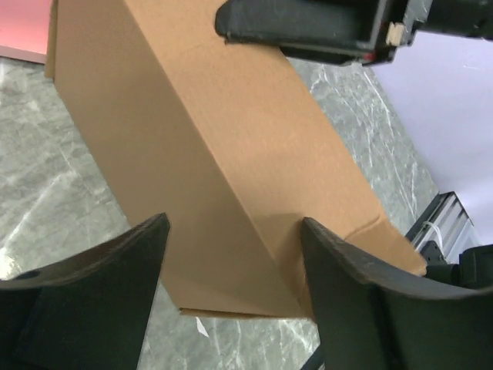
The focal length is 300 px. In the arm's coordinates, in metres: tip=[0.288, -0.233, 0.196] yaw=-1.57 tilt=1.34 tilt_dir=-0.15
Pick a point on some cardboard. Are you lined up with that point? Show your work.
Cardboard: pixel (204, 131)
Where the gripper would land if lowered straight down: (230, 224)
Error right in the picture ≈ -0.024 m
Error up in the picture ≈ 0.037 m
Picture right, in the arm's axes = (cos(yaw), sin(yaw)) = (cos(-1.57), sin(-1.57)) = (0.001, -1.000)
Picture up, in the arm's axes = (-sin(yaw), cos(yaw)) = (1.000, 0.001)
Move = error right * picture right + error up * picture up = -0.024 * (0.001, -1.000) + 0.037 * (1.000, 0.001) = (0.037, 0.024) m
Target = tip + move = (0.288, -0.233) + (0.037, 0.024) = (0.325, -0.209) m
Distance to move = sqrt(0.037^2 + 0.024^2) = 0.044 m
Lined up (within 0.02 m)? 0.044 >= 0.02, so no
